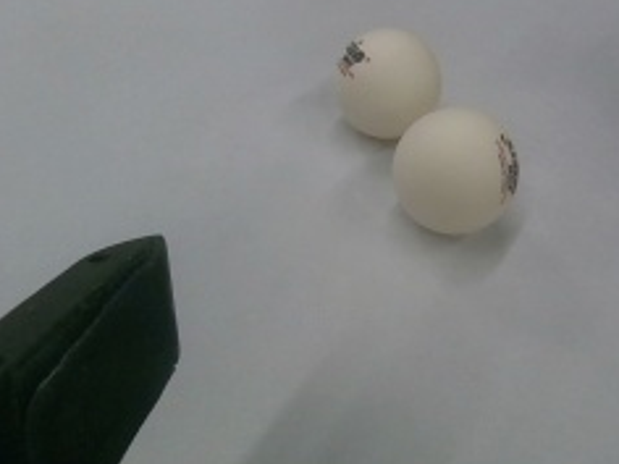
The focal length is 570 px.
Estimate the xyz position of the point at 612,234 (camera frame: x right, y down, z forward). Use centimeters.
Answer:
(10.8, 0.1, 19.0)

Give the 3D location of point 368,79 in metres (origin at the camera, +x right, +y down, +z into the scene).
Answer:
(0.021, -0.052, 0.194)

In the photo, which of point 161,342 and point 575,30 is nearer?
point 161,342

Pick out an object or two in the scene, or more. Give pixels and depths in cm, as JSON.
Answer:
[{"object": "balls", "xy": [389, 85], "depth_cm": 19.3}]

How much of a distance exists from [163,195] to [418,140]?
0.085m

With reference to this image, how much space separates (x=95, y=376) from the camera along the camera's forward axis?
0.068m

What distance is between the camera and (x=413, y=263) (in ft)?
0.583

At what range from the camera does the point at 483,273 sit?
17.6cm

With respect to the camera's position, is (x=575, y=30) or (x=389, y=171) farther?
(x=575, y=30)

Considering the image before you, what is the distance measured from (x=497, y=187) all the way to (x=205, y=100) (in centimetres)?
12.4

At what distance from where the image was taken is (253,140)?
215mm

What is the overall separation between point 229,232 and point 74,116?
8.1 centimetres

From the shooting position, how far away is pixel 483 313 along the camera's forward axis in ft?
0.544

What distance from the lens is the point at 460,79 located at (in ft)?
0.830

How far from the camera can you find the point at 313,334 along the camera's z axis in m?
0.159

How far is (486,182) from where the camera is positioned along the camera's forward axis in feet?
0.523

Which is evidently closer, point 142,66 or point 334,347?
point 334,347
